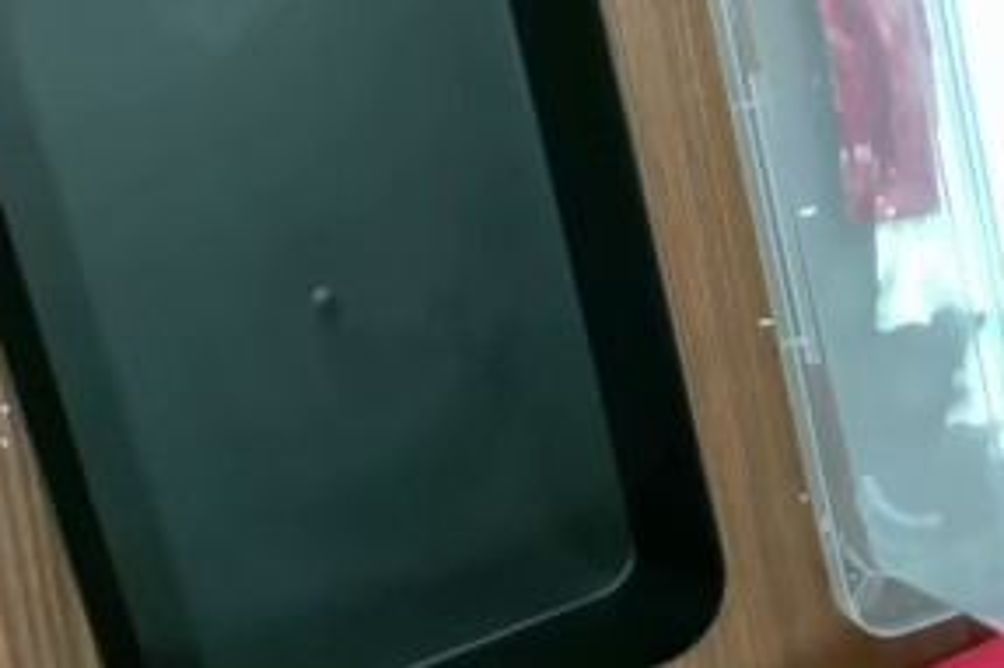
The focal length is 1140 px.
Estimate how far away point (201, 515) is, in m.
0.35
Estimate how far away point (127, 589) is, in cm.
34.3
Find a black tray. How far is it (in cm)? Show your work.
Location: (253, 29)
Edge pixels: (11, 368), (639, 182)
Size in pixels = √((639 - 11)² + (368 - 182)²) = 655 px
True size ≈ 19.6 cm
Depth = focal length · true size / size in pixels = 1140 · 19.6 / 655 = 34.1 cm
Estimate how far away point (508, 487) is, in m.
0.38
